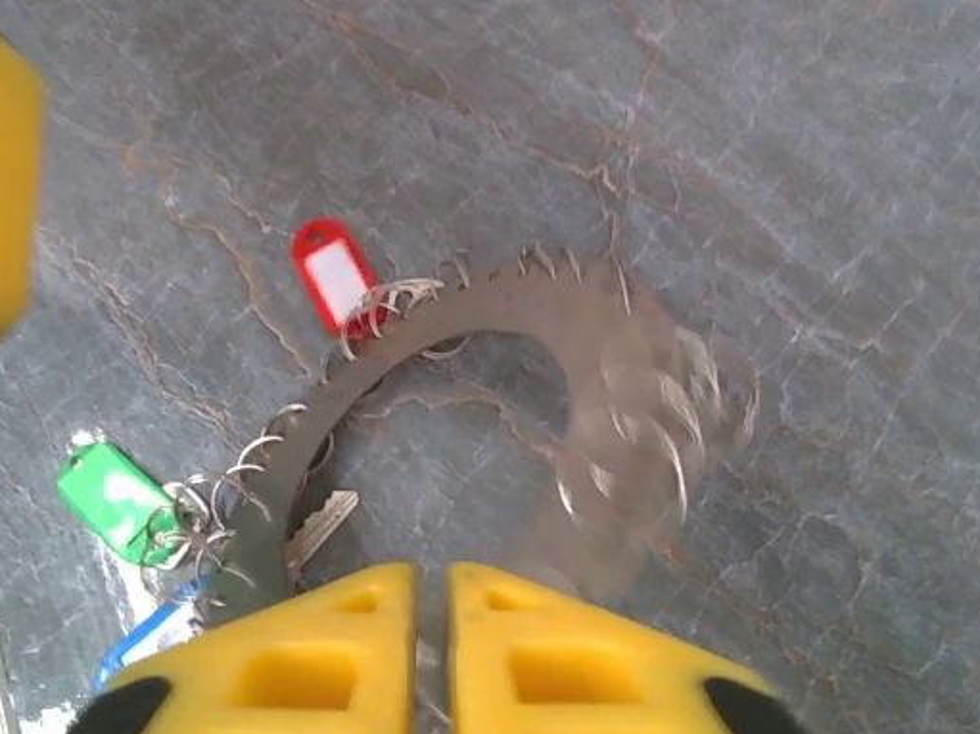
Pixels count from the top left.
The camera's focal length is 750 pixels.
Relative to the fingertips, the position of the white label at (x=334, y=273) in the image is higher.
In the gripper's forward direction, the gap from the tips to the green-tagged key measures 11.9 cm.
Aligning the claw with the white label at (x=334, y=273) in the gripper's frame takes 3.5 cm left and 2.8 cm down.
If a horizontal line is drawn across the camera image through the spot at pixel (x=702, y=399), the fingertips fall below it.
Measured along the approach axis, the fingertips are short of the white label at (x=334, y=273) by 17.2 cm.
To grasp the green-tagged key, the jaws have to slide left.
